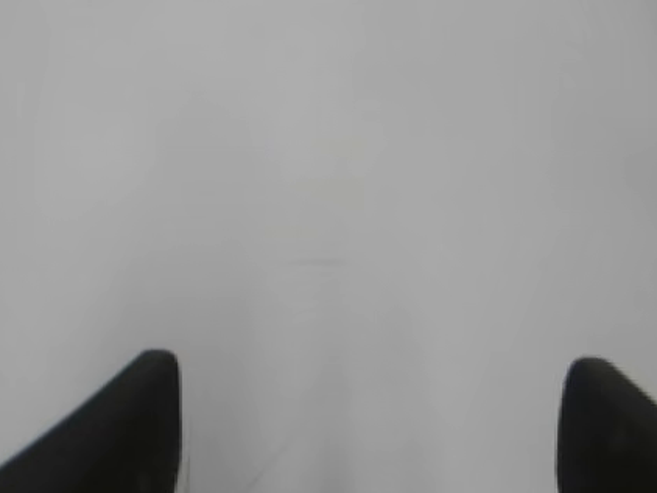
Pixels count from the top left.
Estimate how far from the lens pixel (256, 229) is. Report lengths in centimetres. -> 41.8
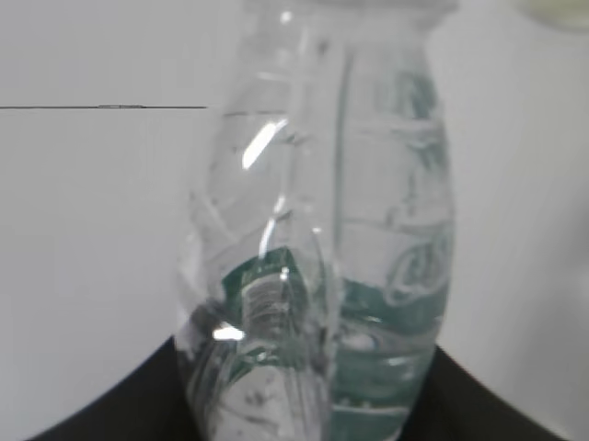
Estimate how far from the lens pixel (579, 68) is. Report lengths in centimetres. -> 18.5
